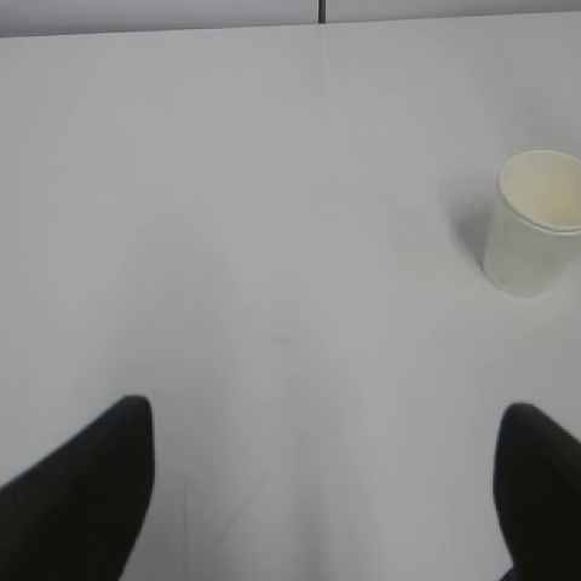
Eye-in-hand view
Operator: I need to center on the cup. Shift left or right?
Robot: Right
Operator: Robot self-check: advance 40 centimetres in gripper direction; still short of the cup?
Robot: No
